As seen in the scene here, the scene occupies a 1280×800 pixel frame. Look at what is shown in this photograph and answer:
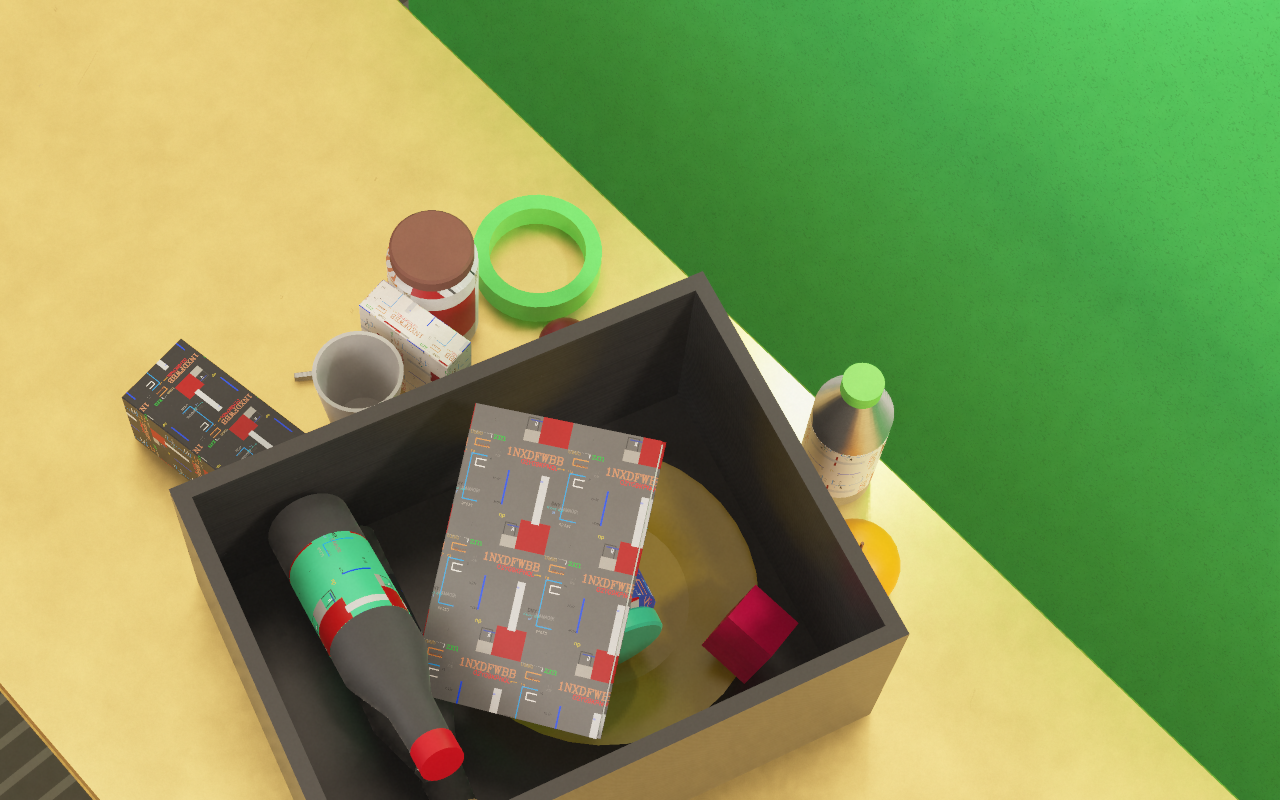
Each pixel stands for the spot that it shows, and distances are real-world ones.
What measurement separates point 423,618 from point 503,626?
161 millimetres

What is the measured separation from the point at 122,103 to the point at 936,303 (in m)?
0.759

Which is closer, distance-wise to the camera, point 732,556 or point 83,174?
point 732,556

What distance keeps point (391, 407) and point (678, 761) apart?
12.10 inches

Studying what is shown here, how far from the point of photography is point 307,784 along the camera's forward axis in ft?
4.650

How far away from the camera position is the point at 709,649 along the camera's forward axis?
1597 mm

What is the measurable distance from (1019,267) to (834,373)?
17.38 inches

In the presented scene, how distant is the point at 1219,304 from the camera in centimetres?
174.9

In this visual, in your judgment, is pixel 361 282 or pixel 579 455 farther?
pixel 361 282

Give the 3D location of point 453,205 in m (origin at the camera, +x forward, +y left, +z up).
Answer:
(1.804, 0.149, 0.155)

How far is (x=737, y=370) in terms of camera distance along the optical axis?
157.1 centimetres

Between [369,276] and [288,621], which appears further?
[369,276]

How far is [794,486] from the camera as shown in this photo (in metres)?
1.554

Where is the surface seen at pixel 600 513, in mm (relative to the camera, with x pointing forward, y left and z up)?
(1490, 26, -75)

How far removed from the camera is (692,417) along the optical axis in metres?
1.725

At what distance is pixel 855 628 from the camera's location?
1.551m

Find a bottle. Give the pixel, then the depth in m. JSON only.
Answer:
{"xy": [364, 624], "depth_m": 1.478}

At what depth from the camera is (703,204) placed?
234.1 centimetres
